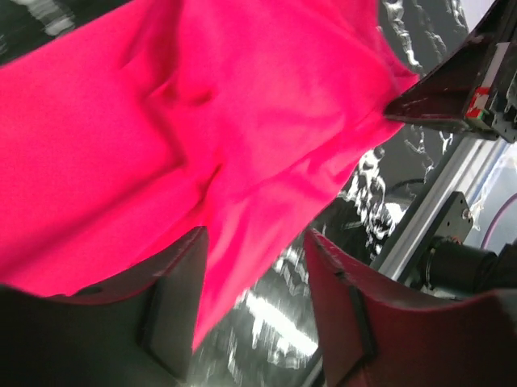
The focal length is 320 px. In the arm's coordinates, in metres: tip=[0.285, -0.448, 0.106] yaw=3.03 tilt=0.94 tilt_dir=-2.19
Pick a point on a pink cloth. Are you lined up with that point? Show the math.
Pink cloth: pixel (210, 121)
Spot straight below the gripper: (191, 215)
Gap right in the image ~ 0.011 m
Gap up in the image ~ 0.065 m
Image right, in the arm's axes = (cos(yaw), sin(yaw)) = (cos(3.03), sin(3.03)) = (-0.994, 0.111)
Image up, in the arm's axes = (-sin(yaw), cos(yaw)) = (-0.111, -0.994)
Move = gap right * image right + gap up * image up = 0.011 * (-0.994, 0.111) + 0.065 * (-0.111, -0.994) = (-0.018, -0.063) m
Target = tip + move = (0.285, -0.448) + (-0.018, -0.063) = (0.267, -0.511) m
Length of the move = sqrt((-0.018)**2 + (-0.063)**2) = 0.066 m
Lined up (within 0.02 m)? 0.066 >= 0.02, so no
